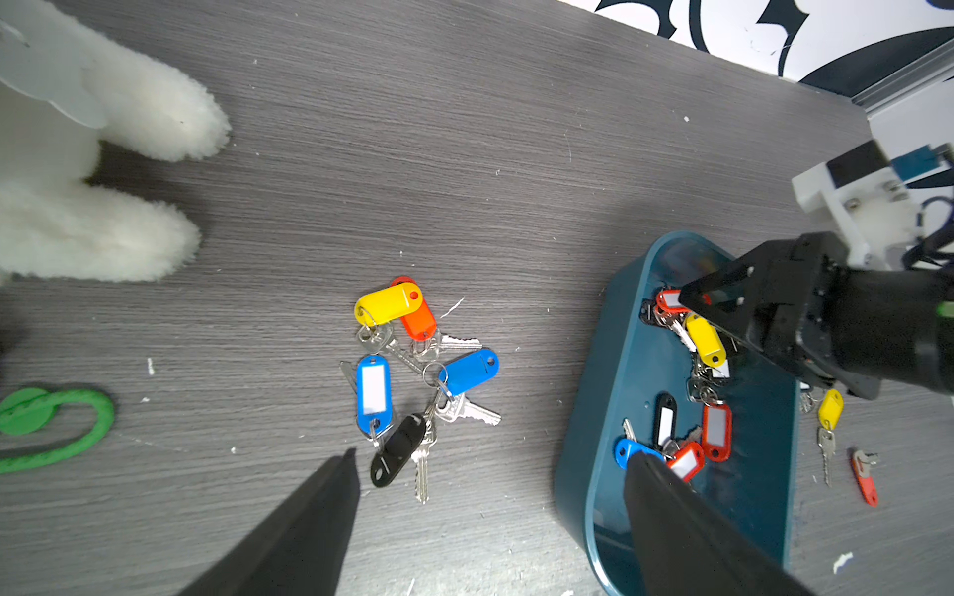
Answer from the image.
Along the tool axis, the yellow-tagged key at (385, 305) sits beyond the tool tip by 145 mm.
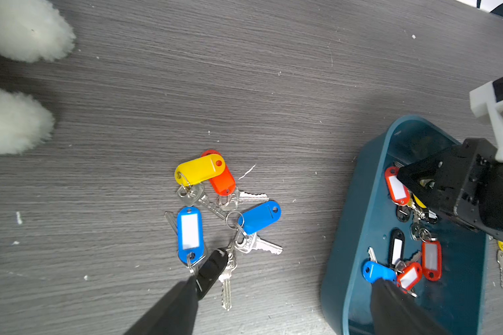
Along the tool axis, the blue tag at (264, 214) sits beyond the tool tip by 130 mm.
